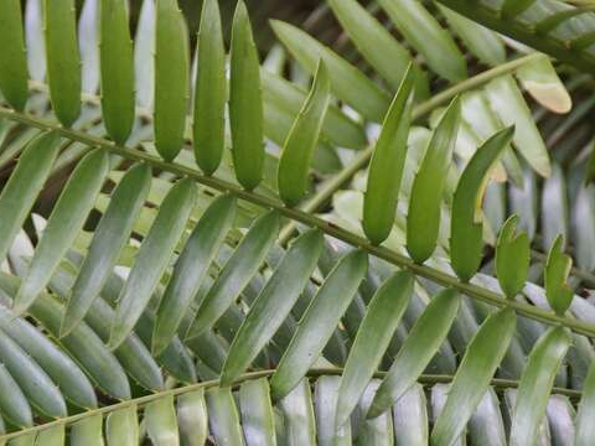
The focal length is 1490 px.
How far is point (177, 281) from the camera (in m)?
1.006
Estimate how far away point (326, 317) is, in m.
1.007
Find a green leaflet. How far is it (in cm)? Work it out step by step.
Location: (388, 165)
Opposite edges: (372, 242), (409, 65)
Size in the image = √((409 - 372)² + (242 - 65)²) = 181 px
Physical size ≈ 12.0 cm
Depth = focal length × physical size / size in the image = 1490 × 12.0 / 181 = 98.8 cm
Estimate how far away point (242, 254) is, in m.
1.017
